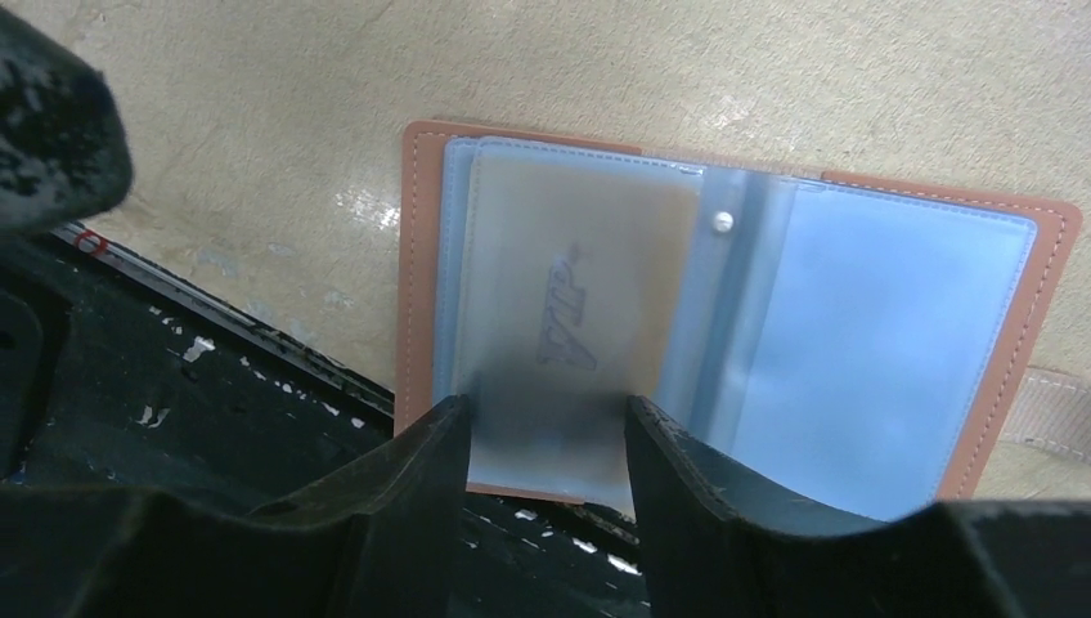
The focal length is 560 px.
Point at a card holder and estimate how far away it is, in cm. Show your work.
Location: (831, 305)
Opposite edges: (435, 303), (1010, 378)
Span in the image = √((1010 - 435)² + (378 - 303)²) = 580 px
True span ≈ 15.4 cm
Distance = focal length · true span / span in the image = 560 · 15.4 / 580 = 14.9 cm
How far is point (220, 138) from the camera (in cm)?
14.8
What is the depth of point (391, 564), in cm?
6.7
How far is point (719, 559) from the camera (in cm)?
6.0
